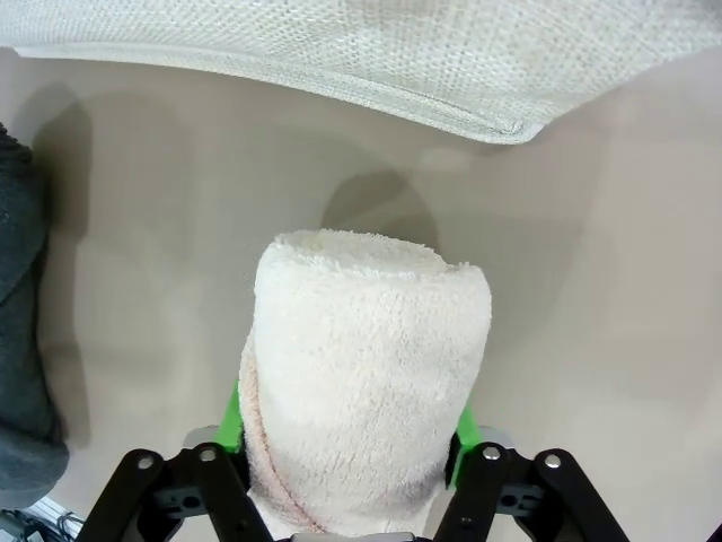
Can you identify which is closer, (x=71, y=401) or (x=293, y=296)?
(x=293, y=296)

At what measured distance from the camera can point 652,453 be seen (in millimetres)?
181

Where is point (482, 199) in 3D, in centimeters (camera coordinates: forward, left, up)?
(15.1, -4.6, 3.1)

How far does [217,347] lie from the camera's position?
0.177 m

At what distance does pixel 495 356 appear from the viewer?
16.8cm

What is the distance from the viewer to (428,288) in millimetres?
88

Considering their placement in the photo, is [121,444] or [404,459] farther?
[121,444]

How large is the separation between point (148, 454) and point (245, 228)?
0.098m

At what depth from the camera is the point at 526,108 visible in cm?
10.5

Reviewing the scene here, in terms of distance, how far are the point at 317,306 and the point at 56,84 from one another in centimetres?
18.7

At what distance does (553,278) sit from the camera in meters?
0.157

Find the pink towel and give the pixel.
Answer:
(361, 374)

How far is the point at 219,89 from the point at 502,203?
4.76 inches

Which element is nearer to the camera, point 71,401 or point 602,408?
point 602,408

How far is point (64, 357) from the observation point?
0.618 ft

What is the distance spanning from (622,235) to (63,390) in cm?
30.8

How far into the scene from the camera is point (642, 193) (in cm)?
14.3

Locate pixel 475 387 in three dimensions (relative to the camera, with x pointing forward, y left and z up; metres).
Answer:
(0.173, -0.050, -0.048)
